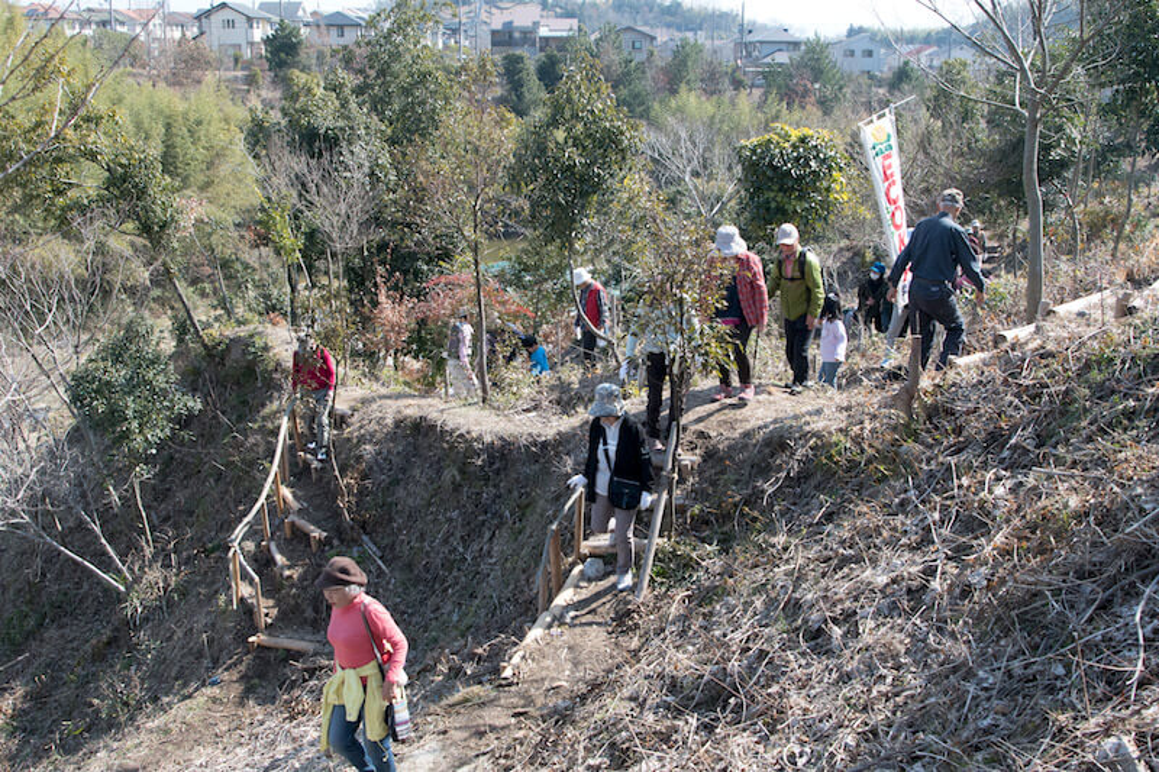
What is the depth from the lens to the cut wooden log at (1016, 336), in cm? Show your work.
Opposite edges: (993, 340), (1037, 328)
Real size parallel to the image plane ≈ 34.1 cm
Apparent size = √((1037 - 993)² + (340 - 328)²) = 46 px
Focal length ≈ 820 px
Distance from the camera = focal length × real size / apparent size = 820 × 34.1 / 46 = 607.9 cm
